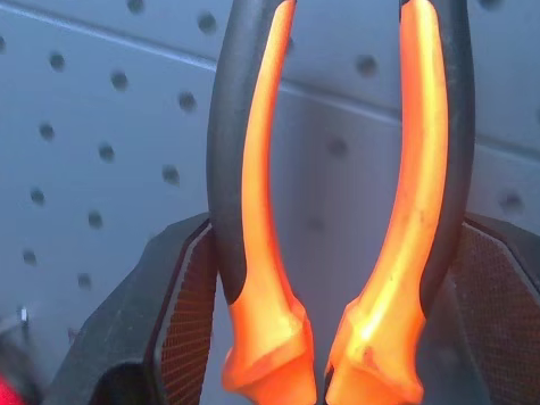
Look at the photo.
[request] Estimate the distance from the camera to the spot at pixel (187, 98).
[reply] 136 mm.
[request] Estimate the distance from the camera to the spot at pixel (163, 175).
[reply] 142 mm.
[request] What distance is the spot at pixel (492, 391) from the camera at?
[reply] 78 mm.
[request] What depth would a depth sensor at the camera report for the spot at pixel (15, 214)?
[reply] 163 mm.
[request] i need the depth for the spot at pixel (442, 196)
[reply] 79 mm.
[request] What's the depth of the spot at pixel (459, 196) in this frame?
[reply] 79 mm.
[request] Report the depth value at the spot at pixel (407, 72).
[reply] 83 mm.
